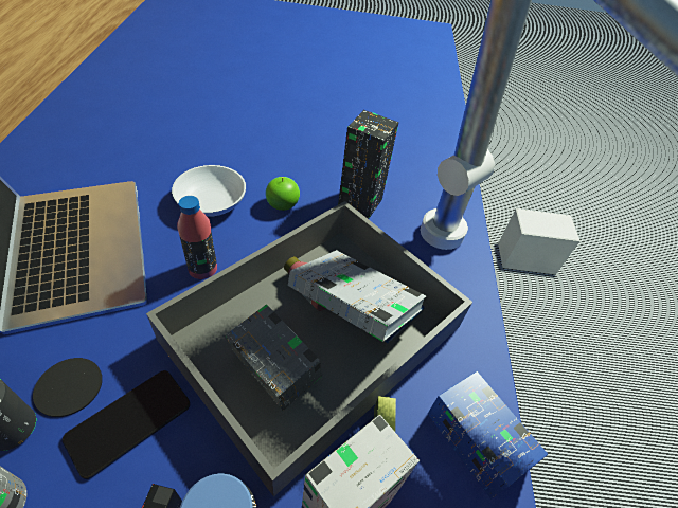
(1) How far are the box located at (367, 161) and the laptop located at (69, 255) from each other? A rough figure will do.
Solution: 554 mm or so.
(2) How far are pixel (673, 468) and the bowl located at (211, 188) from each other? A rough figure will do.
Solution: 1679 mm or so.
(3) How far are pixel (311, 225) and pixel (640, 251) from each other? A rough figure will do.
Solution: 1984 mm or so.
(4) How far are pixel (432, 471) and pixel (235, 342) from each other? A rough figure will do.
Solution: 327 mm or so.
(5) How far are pixel (38, 379) and pixel (546, 465) from each other? A rough figure will do.
Solution: 1439 mm or so.
(6) What distance separates pixel (432, 471) from the camera? A rough figure will do.
Solution: Estimated at 623 mm.
